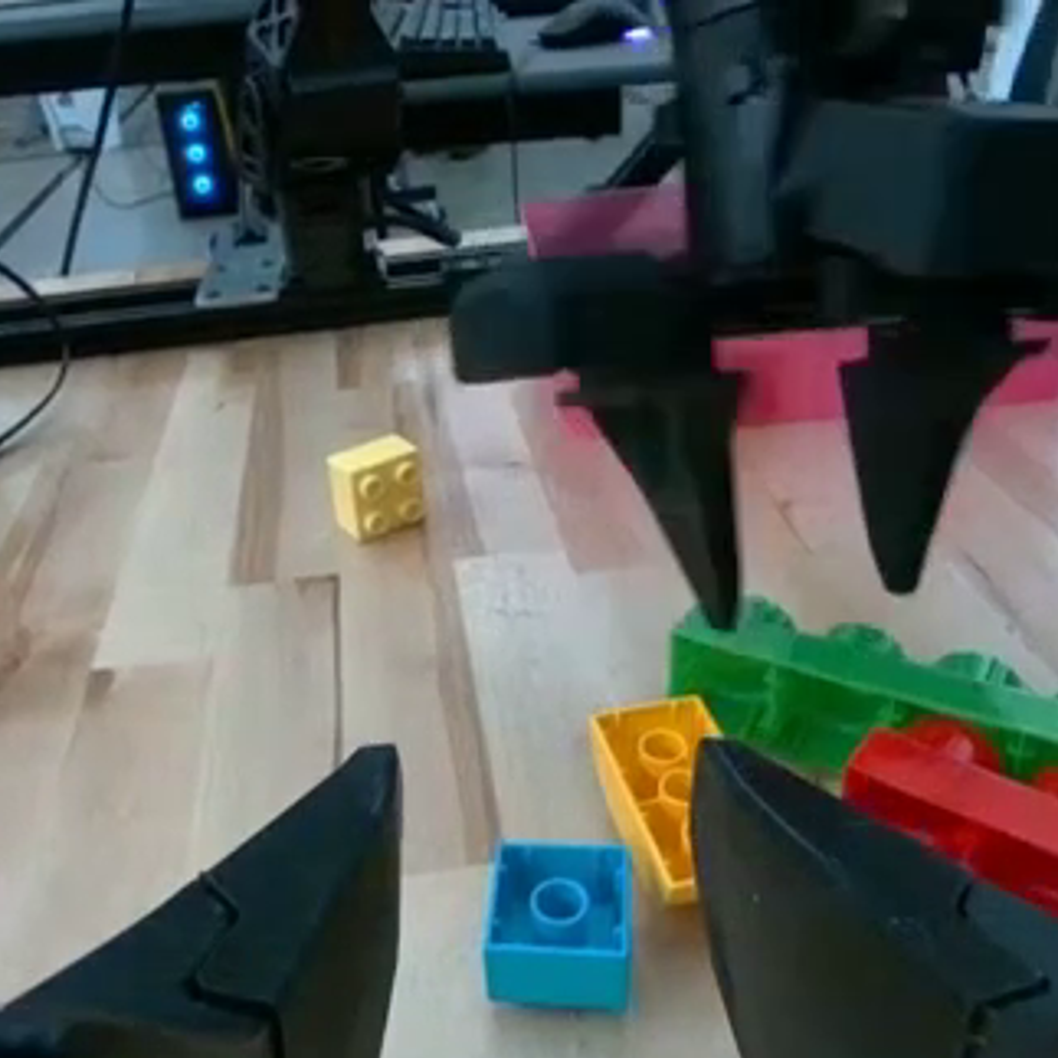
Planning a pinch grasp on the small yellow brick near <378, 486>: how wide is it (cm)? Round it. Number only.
4
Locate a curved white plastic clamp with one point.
No curved white plastic clamp in this image
